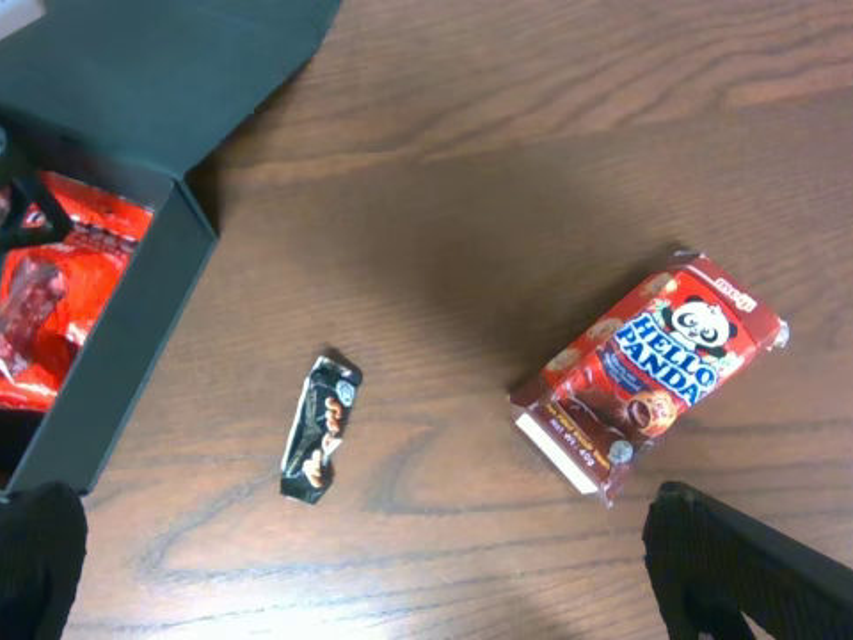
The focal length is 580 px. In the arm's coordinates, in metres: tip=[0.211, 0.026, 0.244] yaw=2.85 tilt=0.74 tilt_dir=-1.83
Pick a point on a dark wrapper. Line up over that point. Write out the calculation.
Dark wrapper: pixel (334, 379)
Going straight down, the gripper lands at: (375, 508)
Gap right in the picture ≈ -0.025 m
Gap up in the picture ≈ 0.073 m
Picture right, in the arm's axes = (cos(yaw), sin(yaw)) = (cos(2.85), sin(2.85)) = (-0.958, 0.287)
Picture up, in the arm's axes = (-sin(yaw), cos(yaw)) = (-0.287, -0.958)
Move = gap right × picture right + gap up × picture up = -0.025 × (-0.958, 0.287) + 0.073 × (-0.287, -0.958) = (0.003, -0.077) m
New position = tip + move = (0.211, 0.026) + (0.003, -0.077) = (0.214, -0.051) m
Distance to move = √(0.003² + (-0.077)²) = 0.077 m
Already lined up (within 0.02 m)? 0.077 ≥ 0.02, so no
